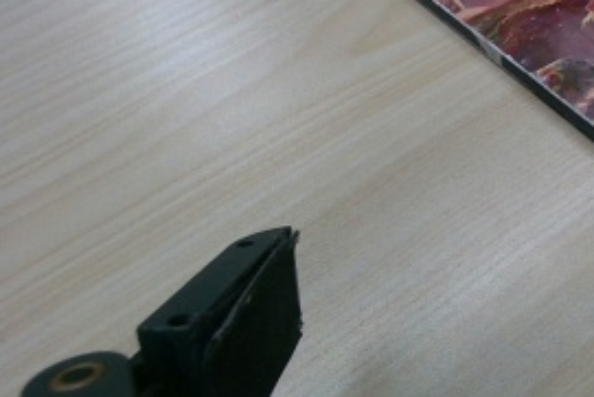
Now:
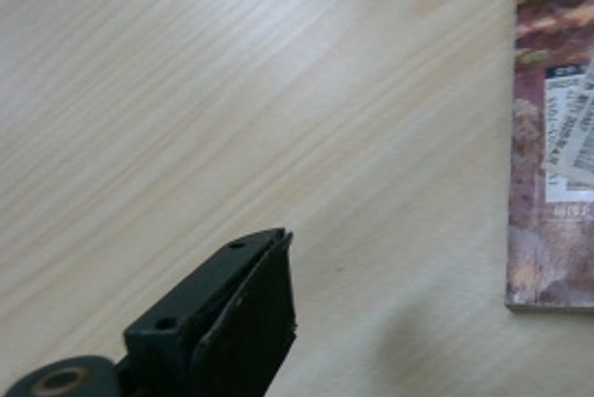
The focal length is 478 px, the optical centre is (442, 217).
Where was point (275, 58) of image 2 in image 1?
[213, 74]
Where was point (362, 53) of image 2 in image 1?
[299, 80]
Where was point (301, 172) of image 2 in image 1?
[231, 176]
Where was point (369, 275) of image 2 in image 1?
hidden
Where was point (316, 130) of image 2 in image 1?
[249, 141]
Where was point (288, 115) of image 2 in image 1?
[222, 125]
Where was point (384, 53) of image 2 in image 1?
[319, 83]
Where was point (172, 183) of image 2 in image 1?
[90, 176]
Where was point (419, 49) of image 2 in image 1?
[351, 83]
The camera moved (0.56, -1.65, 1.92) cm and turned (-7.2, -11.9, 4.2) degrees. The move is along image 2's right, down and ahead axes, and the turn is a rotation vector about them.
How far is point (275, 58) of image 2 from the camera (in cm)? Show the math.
Match in image 1: (213, 74)
Lens distortion: small
Corrected for the turn = (213, 74) rotated by (7.2, 11.9, -4.2) degrees = (307, 33)
Shift in x = 307 - 275 = 32 px
Pixels from centre = 307 - 442 = -135 px
Depth = (focal length * move right - pixels from centre * move ahead) / shift = (478 * 0.56 - (-135) * 1.92) / 32 = (267.68 - (-259.2)) / 32 = 526.88 / 32 = 16.5 cm
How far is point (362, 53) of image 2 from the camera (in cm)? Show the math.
Match in image 1: (299, 80)
Lens distortion: small
Corrected for the turn = (299, 80) rotated by (7.2, 11.9, -4.2) degrees = (387, 27)
Shift in y = 27 - 53 = -26 px
Pixels from centre = 27 - 217 = -190 px
Depth = (focal length * move down - pixels from centre * move ahead) / shift = (478 * (-1.65) - (-190) * 1.92) / (-26) = (-788.7 - (-364.8)) / (-26) = -423.9 / (-26) = 16.3 cm
